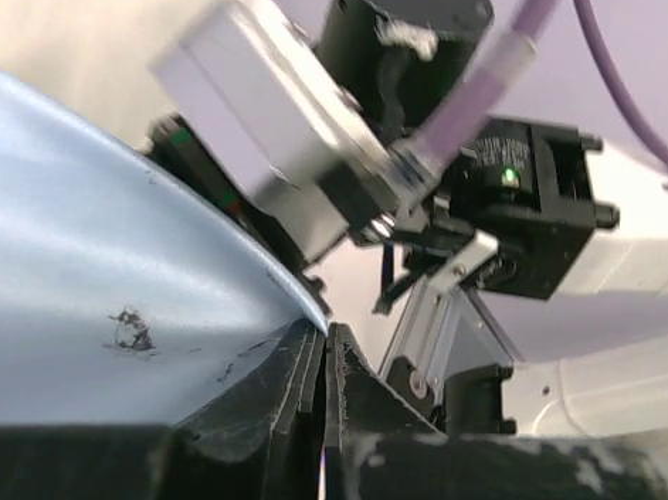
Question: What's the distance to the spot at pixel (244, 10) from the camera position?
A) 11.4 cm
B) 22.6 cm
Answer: A)

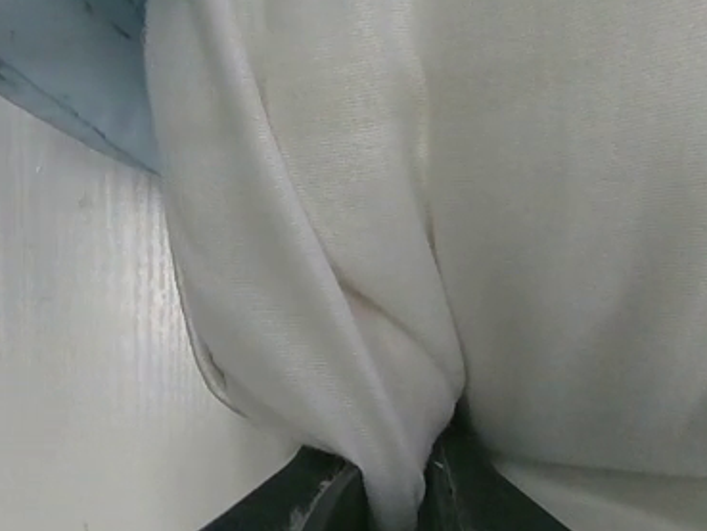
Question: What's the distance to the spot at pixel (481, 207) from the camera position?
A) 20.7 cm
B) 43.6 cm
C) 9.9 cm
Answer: C)

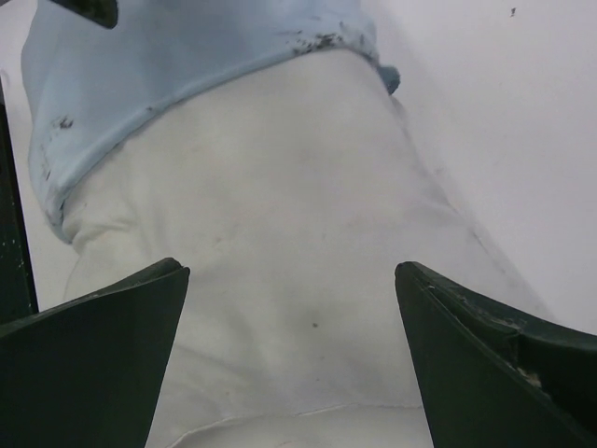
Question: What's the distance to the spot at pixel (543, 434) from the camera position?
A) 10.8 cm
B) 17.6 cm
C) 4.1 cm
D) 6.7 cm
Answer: D)

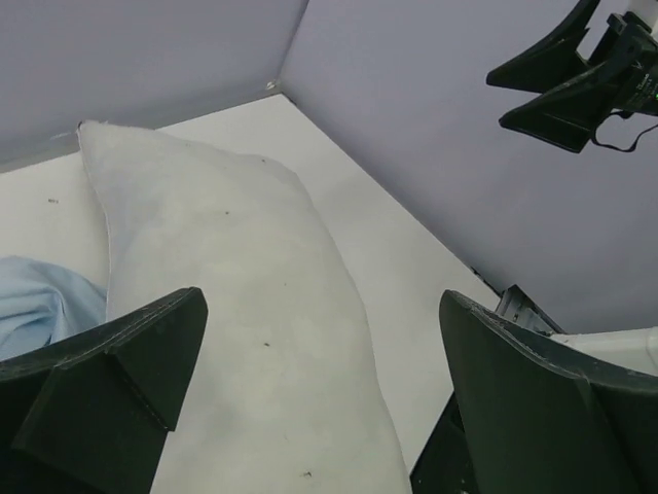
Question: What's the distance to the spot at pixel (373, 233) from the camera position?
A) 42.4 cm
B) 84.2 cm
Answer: B)

